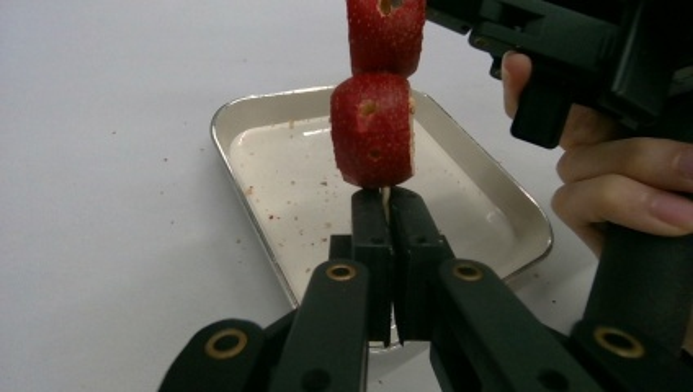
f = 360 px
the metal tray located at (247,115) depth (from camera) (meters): 0.200
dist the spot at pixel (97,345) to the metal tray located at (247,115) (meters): 0.129
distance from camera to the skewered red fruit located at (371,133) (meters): 0.082
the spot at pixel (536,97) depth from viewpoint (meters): 0.124
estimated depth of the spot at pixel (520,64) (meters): 0.121
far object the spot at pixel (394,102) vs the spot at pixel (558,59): spot at pixel (558,59)
